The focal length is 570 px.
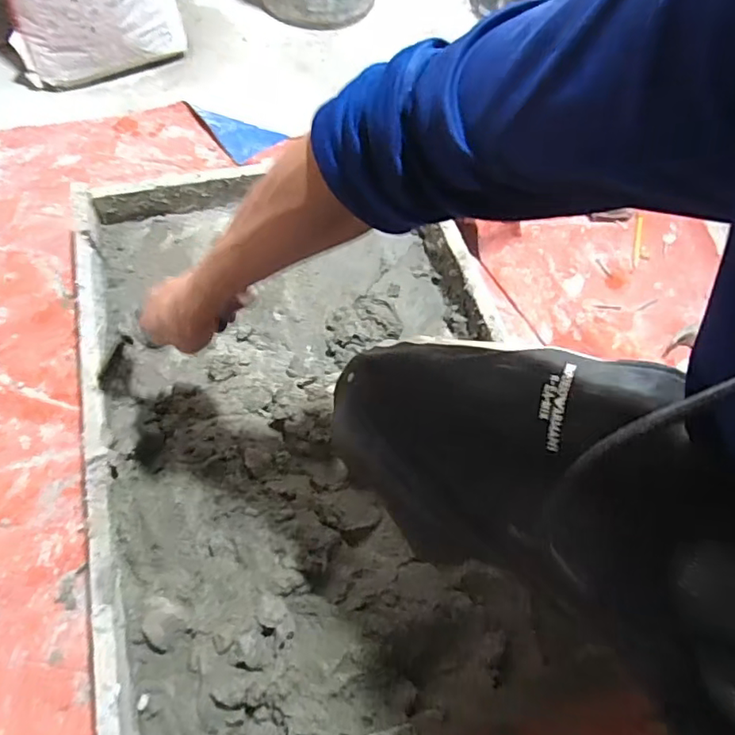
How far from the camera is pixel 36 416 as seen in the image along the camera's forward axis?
0.754 m

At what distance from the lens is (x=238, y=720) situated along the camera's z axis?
0.598m

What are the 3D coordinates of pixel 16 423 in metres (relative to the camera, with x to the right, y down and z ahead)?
(-0.457, 0.070, 0.745)

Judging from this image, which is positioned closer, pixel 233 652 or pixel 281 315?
pixel 233 652

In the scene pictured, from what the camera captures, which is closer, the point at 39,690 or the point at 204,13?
the point at 39,690

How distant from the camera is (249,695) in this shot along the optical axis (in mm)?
580

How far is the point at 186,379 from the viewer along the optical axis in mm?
733

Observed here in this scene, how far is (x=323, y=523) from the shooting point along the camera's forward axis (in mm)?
652

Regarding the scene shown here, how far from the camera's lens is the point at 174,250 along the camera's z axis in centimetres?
85.1

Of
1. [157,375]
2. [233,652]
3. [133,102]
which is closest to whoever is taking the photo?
[233,652]

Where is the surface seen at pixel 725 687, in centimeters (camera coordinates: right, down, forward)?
(21.3, 18.8, 36.9)

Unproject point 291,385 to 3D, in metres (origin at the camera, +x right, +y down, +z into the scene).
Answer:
(-0.098, 0.020, 0.738)

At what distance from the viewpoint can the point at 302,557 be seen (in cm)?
62.2

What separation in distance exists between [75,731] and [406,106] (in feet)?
2.235

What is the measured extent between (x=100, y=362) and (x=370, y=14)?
3.321 ft

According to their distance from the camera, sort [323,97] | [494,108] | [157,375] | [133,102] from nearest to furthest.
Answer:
[494,108] → [157,375] → [133,102] → [323,97]

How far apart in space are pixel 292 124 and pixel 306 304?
1.768ft

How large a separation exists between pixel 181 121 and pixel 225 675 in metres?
0.883

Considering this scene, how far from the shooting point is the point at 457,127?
0.865ft

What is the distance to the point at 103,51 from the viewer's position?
0.988 m

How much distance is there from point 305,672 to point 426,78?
56.4 centimetres

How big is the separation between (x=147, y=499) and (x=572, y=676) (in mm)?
481

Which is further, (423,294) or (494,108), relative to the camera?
(423,294)
